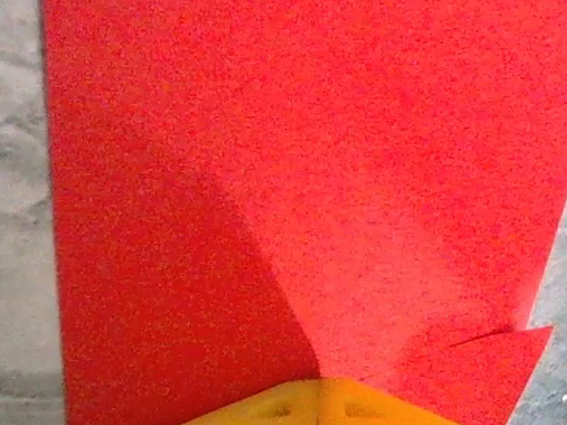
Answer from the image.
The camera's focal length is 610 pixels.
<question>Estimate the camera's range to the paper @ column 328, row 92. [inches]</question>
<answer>Maybe 2.8 in.</answer>
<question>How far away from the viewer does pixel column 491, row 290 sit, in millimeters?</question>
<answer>Looks like 116 mm.</answer>
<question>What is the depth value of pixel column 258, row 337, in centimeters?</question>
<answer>Roughly 8.0 cm from the viewpoint.</answer>
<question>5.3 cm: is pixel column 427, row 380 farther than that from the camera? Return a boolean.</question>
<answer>true</answer>
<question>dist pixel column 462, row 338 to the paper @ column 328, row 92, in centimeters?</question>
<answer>It comes to 6.5 cm.</answer>
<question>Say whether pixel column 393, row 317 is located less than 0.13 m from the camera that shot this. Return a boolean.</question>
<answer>true</answer>
